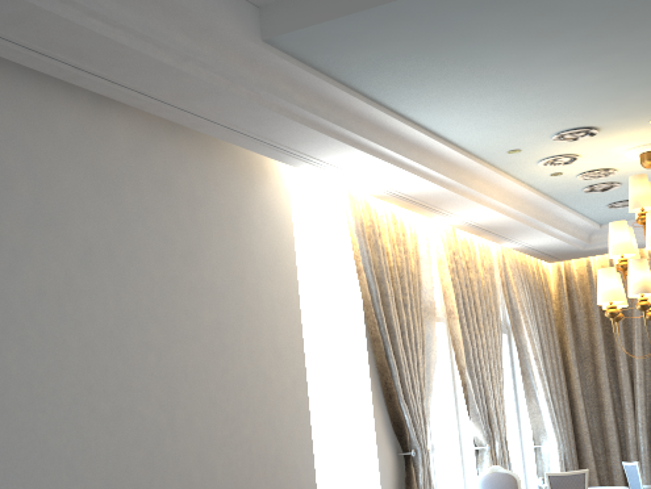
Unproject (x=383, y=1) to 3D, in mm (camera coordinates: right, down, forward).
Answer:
(366, -1566, 7709)

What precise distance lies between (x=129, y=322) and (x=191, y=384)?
862 millimetres

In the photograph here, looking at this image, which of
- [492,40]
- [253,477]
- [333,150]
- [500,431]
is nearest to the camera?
[492,40]

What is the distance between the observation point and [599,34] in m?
8.74

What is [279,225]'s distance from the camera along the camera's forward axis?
10.6m

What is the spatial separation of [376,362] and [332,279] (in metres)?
0.97

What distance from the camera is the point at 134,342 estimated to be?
8.26m

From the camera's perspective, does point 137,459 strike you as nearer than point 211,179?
Yes

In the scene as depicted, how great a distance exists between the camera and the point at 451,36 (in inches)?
332

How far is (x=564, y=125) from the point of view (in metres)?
11.1

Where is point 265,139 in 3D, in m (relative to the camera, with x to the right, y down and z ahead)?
(-0.50, -0.85, 9.55)

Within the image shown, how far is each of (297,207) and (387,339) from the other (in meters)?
1.66

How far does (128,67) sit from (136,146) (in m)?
1.21

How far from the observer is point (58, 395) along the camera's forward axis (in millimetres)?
7395

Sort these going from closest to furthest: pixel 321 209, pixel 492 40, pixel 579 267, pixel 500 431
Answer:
pixel 492 40
pixel 321 209
pixel 500 431
pixel 579 267

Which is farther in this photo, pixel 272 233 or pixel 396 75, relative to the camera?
pixel 272 233

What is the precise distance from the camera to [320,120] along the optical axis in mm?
9393

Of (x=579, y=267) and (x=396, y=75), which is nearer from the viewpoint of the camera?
(x=396, y=75)

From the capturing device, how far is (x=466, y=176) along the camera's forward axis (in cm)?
1226

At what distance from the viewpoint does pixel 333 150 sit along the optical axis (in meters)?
10.1

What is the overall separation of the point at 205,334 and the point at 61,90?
2.29 metres

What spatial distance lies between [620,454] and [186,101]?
10.7m

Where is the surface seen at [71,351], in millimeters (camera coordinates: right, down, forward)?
(-1680, 708, 7593)
